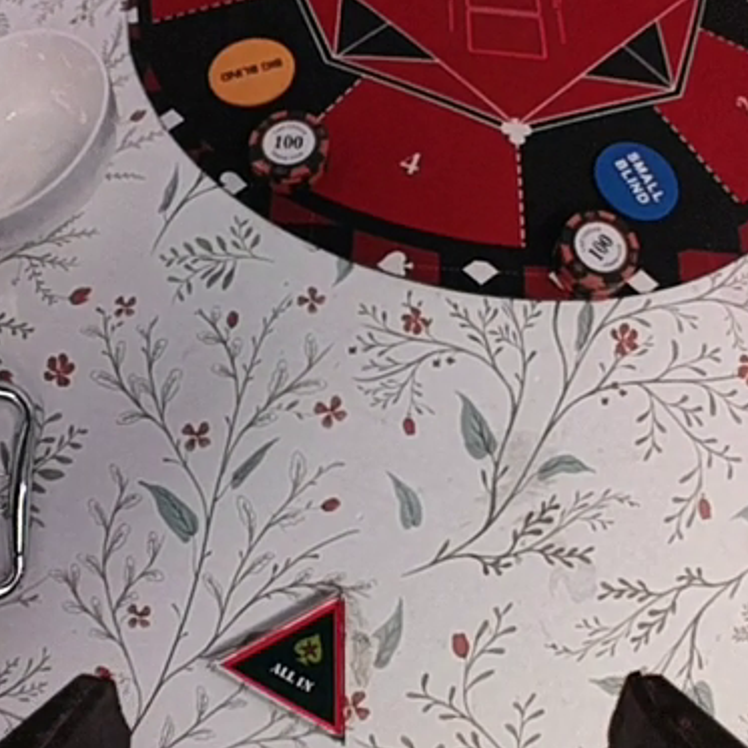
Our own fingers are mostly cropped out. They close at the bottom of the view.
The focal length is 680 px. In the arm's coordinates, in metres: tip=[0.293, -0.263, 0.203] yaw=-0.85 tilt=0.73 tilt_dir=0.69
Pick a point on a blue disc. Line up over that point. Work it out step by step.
Blue disc: pixel (638, 181)
Spot straight below the gripper: (357, 617)
Error right in the image: about 0.148 m
Error up in the image: about 0.213 m
Image right, in the arm's axes = (cos(yaw), sin(yaw)) = (cos(-0.85), sin(-0.85)) = (0.660, -0.751)
Image up, in the arm's axes = (-sin(yaw), cos(yaw)) = (0.751, 0.660)
Move = error right * image right + error up * image up = 0.148 * (0.660, -0.751) + 0.213 * (0.751, 0.660) = (0.258, 0.029) m
Goal = tip + move = (0.293, -0.263) + (0.258, 0.029) = (0.551, -0.234) m
Length of the move = sqrt(0.258^2 + 0.029^2) = 0.260 m
Lined up to begin with (within 0.02 m)? 0.260 >= 0.02, so no
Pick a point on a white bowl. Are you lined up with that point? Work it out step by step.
White bowl: pixel (5, 145)
Spot straight below the gripper: (357, 617)
Error right in the image: about -0.188 m
Error up in the image: about 0.227 m
Image right, in the arm's axes = (cos(yaw), sin(yaw)) = (cos(-0.85), sin(-0.85)) = (0.660, -0.751)
Image up, in the arm's axes = (-sin(yaw), cos(yaw)) = (0.751, 0.660)
Move = error right * image right + error up * image up = -0.188 * (0.660, -0.751) + 0.227 * (0.751, 0.660) = (0.046, 0.291) m
Goal = tip + move = (0.293, -0.263) + (0.046, 0.291) = (0.339, 0.028) m
Length of the move = sqrt(0.046^2 + 0.291^2) = 0.295 m
Lined up (within 0.02 m)? 0.295 >= 0.02, so no
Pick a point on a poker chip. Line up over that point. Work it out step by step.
Poker chip: pixel (289, 141)
Spot straight below the gripper: (357, 617)
Error right in the image: about -0.034 m
Error up in the image: about 0.224 m
Image right, in the arm's axes = (cos(yaw), sin(yaw)) = (cos(-0.85), sin(-0.85)) = (0.660, -0.751)
Image up, in the arm's axes = (-sin(yaw), cos(yaw)) = (0.751, 0.660)
Move = error right * image right + error up * image up = -0.034 * (0.660, -0.751) + 0.224 * (0.751, 0.660) = (0.146, 0.173) m
Goal = tip + move = (0.293, -0.263) + (0.146, 0.173) = (0.439, -0.090) m
Length of the move = sqrt(0.146^2 + 0.173^2) = 0.226 m
Lined up to begin with (within 0.02 m)? 0.226 >= 0.02, so no
